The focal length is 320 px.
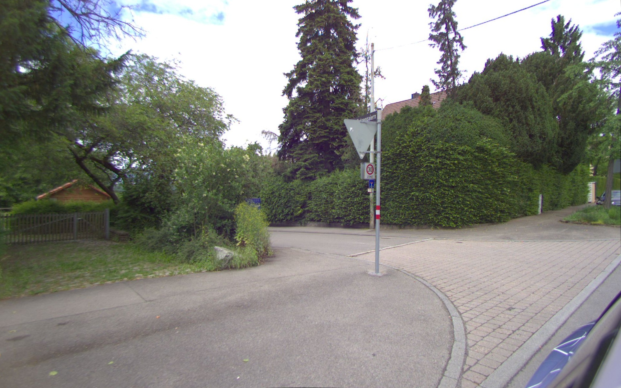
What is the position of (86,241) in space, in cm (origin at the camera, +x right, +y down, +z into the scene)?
(-904, 201, 1322)

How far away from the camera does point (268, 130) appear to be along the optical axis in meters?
24.3

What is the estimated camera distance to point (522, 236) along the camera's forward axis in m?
11.7

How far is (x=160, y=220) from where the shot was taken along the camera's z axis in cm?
918

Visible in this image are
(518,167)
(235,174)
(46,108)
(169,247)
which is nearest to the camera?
(46,108)

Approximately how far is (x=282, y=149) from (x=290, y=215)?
5.05m

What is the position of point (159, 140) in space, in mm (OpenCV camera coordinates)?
(-5839, -1892, 12747)

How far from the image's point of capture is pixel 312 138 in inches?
852

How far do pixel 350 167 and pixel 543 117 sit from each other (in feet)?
32.9

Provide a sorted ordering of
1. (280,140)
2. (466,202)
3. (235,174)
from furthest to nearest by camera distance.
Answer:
(280,140) > (466,202) > (235,174)

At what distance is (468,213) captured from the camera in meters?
14.5

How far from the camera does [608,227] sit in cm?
1252

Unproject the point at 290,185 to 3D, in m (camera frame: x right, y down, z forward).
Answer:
(-1.09, -0.31, 22.38)

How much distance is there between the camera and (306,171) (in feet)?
69.6

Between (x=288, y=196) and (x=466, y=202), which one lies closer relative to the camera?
(x=466, y=202)

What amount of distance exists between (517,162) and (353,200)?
821cm

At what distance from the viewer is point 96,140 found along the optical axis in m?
14.4

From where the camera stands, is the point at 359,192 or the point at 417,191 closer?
the point at 417,191

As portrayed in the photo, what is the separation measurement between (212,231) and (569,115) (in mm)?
22642

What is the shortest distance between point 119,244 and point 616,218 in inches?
777

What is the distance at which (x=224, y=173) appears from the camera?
8271 millimetres

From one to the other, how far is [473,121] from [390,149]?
383cm

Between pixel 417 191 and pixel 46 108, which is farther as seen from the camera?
pixel 417 191
